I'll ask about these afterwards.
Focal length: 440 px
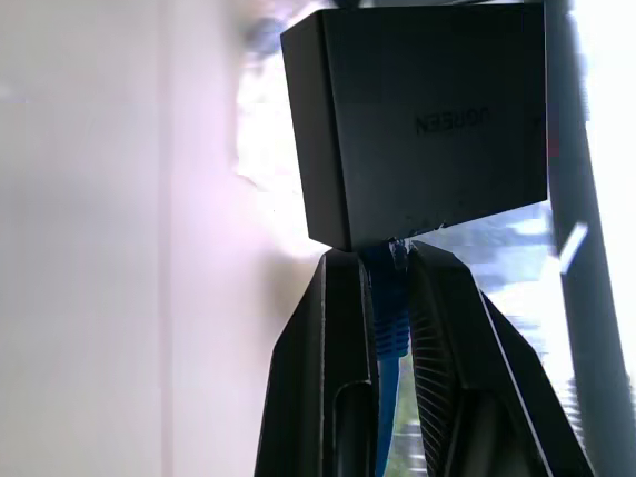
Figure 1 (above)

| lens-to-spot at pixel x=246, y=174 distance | 39.0 centimetres |
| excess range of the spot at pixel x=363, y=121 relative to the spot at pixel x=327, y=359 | 2.2 centimetres |
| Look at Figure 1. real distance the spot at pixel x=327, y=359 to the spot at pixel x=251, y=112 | 36.2 centimetres |
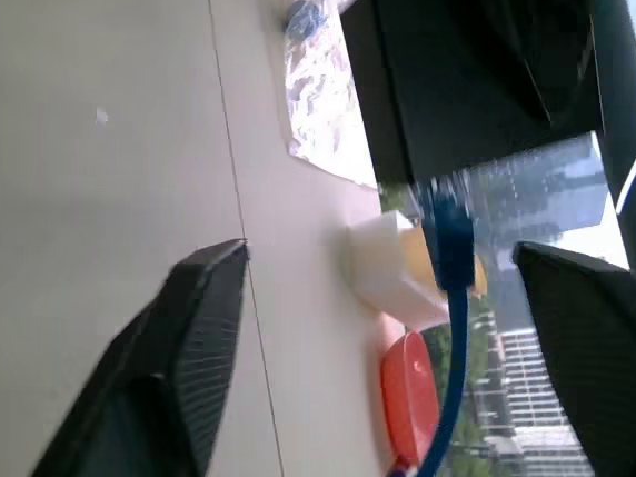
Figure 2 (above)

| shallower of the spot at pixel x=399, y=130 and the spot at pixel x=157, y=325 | the spot at pixel x=157, y=325 |
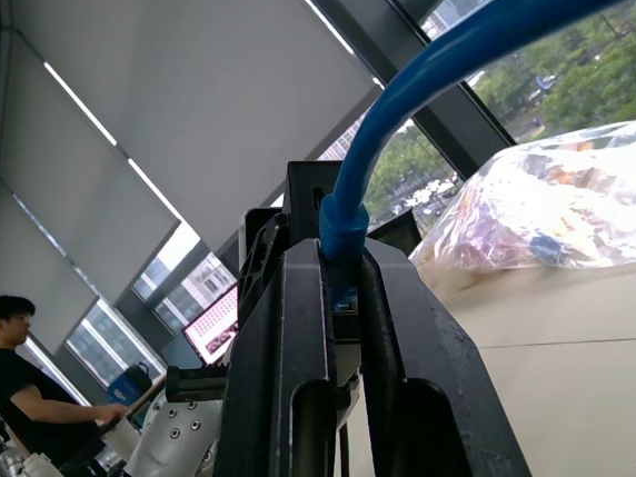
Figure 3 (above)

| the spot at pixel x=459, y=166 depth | 101.9 centimetres |
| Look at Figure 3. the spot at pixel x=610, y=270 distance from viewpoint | 38.7 centimetres |
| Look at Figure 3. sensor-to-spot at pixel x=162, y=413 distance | 24.4 centimetres |
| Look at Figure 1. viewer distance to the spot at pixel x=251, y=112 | 39.6 centimetres |
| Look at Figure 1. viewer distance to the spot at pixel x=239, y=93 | 37.9 centimetres |
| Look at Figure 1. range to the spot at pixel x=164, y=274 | 26.8 centimetres |
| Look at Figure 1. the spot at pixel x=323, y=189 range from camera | 9.2 centimetres |
